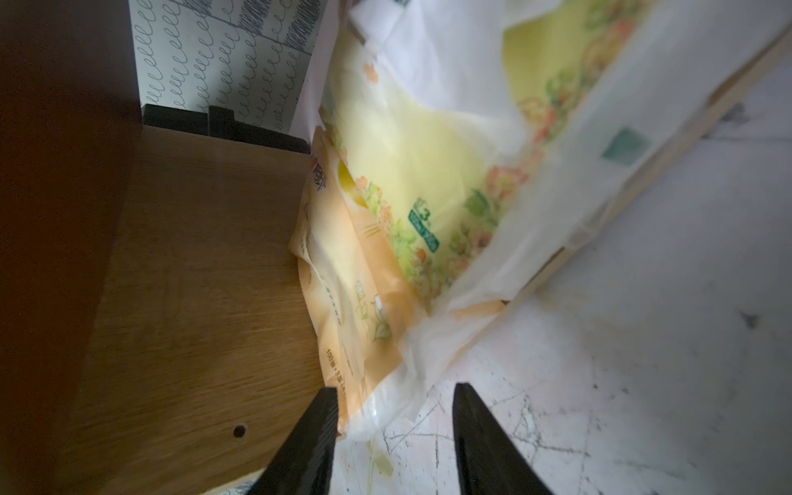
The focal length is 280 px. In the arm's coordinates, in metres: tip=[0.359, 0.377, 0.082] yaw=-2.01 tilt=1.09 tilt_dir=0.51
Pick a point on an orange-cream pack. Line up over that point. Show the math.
Orange-cream pack: at (351, 308)
Going straight down, the gripper lands at: (511, 364)
Gap right in the picture ≈ -0.032 m
Gap up in the picture ≈ 0.025 m
Picture right, in the arm's axes = (cos(yaw), sin(yaw)) = (cos(-2.01), sin(-2.01)) = (-0.425, -0.905)
Picture up, in the arm's axes = (-sin(yaw), cos(yaw)) = (0.905, -0.425)
Move = gap right * picture right + gap up * picture up = -0.032 * (-0.425, -0.905) + 0.025 * (0.905, -0.425) = (0.036, 0.018) m
Target = tip + move = (0.359, 0.377) + (0.036, 0.018) = (0.395, 0.395) m
Length of the move = sqrt(0.036^2 + 0.018^2) = 0.040 m
Lined up before moving (within 0.02 m)? 0.040 >= 0.02, so no
